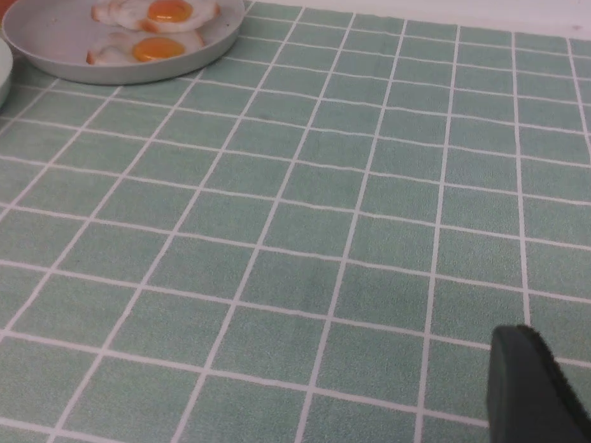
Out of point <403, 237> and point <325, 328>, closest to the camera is point <325, 328>.
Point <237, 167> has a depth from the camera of 37.5 centimeters.
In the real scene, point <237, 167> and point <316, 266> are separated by 10.0 centimeters, point to point.
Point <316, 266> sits 31.0 centimeters from the camera.
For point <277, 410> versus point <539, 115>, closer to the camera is point <277, 410>.
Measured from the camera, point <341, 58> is 48.3 centimeters away.
